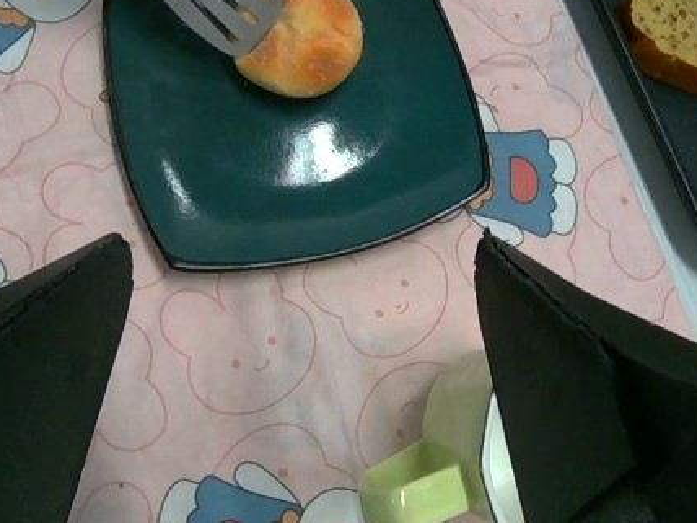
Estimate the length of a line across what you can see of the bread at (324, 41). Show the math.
True span ≈ 4.6 cm
Endpoints: (276, 23), (361, 56)
Span in the image = √((361 − 276)² + (56 − 23)²) = 91 px
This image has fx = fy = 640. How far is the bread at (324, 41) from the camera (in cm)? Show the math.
Distance from the camera = focal length × true span / span in the image = 640 × 4.6 / 91 = 32.4 cm
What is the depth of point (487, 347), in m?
0.139
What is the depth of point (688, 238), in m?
0.356
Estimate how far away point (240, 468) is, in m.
0.294
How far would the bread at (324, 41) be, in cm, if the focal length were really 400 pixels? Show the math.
Distance from the camera = focal length × true span / span in the image = 400 × 4.6 / 91 = 20.2 cm
